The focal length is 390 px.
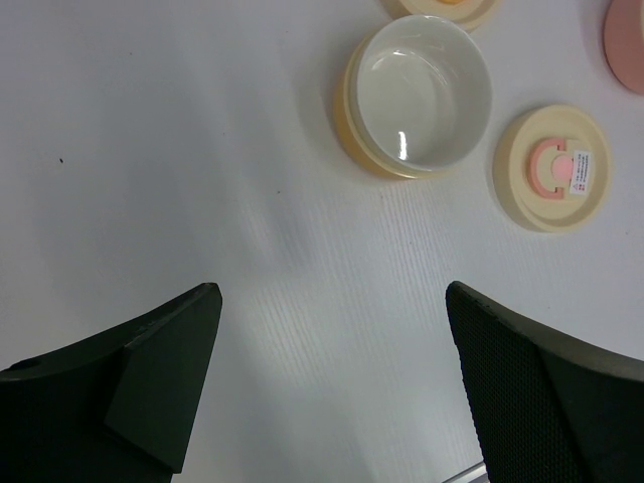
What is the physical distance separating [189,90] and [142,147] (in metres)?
0.054

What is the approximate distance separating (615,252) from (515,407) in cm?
39.1

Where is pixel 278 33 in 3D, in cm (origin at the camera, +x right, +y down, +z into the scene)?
(-3.7, -15.9, 29.7)

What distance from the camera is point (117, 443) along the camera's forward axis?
8.1 centimetres

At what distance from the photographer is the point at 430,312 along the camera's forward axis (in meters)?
0.344

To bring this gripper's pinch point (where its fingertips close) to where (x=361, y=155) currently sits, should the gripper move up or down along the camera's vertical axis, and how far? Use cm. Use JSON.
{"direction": "up", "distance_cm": 8.4}

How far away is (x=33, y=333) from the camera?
26.7 centimetres

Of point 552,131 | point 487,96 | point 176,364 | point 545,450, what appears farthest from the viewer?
point 552,131

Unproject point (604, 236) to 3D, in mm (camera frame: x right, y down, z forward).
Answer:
(278, -5, 390)

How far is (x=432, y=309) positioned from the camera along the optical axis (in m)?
0.344

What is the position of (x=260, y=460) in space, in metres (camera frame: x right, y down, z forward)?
(-0.054, 0.175, 0.312)

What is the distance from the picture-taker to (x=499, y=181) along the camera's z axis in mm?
348

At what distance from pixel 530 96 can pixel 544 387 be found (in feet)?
1.156

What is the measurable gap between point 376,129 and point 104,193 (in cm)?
20.8

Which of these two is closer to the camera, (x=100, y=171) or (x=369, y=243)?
(x=100, y=171)

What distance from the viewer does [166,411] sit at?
0.340 ft

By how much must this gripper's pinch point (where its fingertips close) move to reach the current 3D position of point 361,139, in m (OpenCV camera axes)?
(0.023, -0.092, 0.128)

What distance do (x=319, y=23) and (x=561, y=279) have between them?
32.1 cm

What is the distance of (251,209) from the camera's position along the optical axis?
0.300m

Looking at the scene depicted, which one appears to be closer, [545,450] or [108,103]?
[545,450]

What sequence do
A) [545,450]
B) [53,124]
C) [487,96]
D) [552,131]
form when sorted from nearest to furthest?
1. [545,450]
2. [53,124]
3. [487,96]
4. [552,131]

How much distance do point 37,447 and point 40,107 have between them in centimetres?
27.5

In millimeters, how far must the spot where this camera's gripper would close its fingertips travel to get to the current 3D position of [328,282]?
170

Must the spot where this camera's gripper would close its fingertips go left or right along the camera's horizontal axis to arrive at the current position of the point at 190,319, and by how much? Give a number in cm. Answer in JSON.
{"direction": "left", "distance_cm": 4.3}

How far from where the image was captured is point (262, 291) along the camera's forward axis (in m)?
0.305

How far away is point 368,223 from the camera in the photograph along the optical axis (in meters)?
0.324

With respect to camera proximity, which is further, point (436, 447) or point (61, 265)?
point (436, 447)
